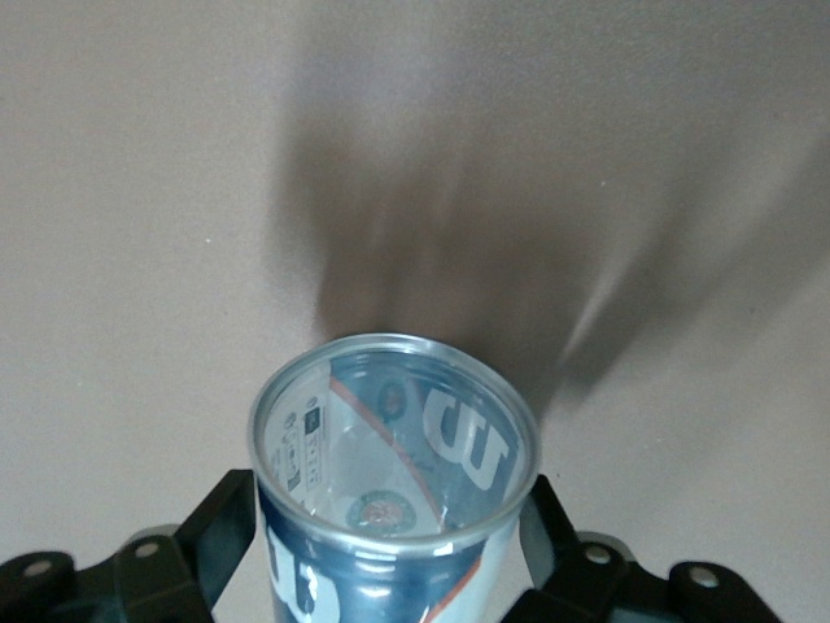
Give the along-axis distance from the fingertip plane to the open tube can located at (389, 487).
The open tube can located at (389, 487): 0.3 in.
